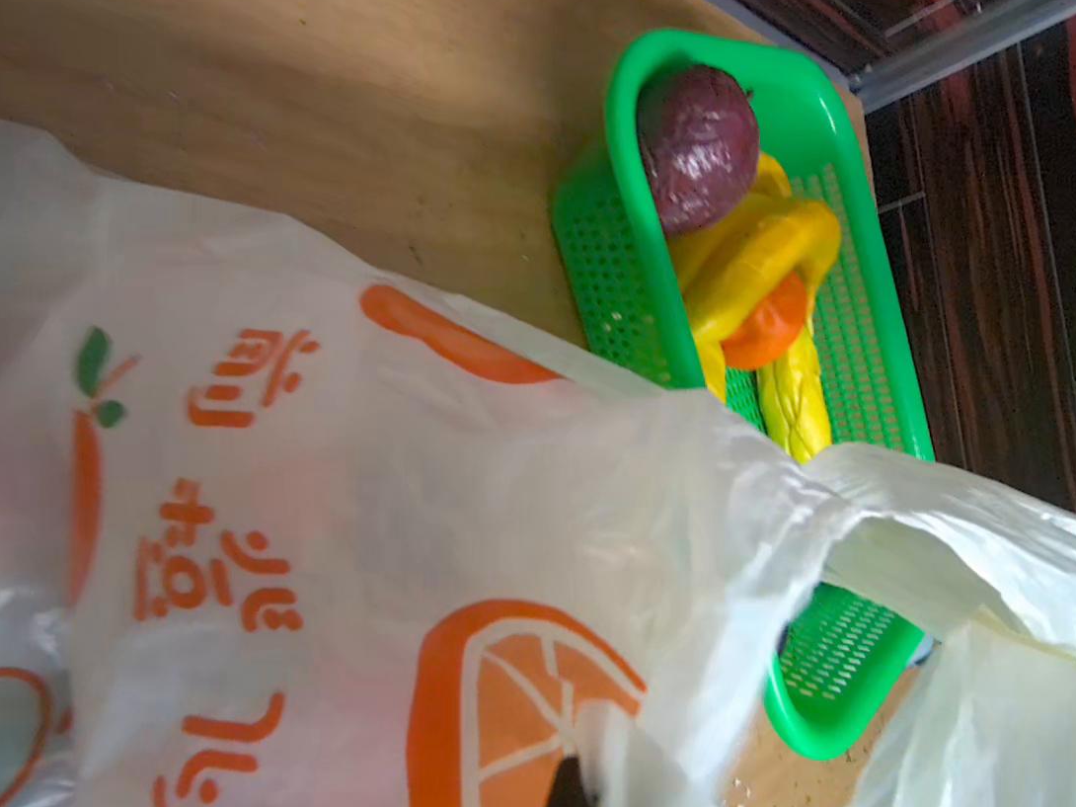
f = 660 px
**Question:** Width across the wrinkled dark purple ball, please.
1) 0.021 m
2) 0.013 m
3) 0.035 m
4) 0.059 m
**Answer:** 4)

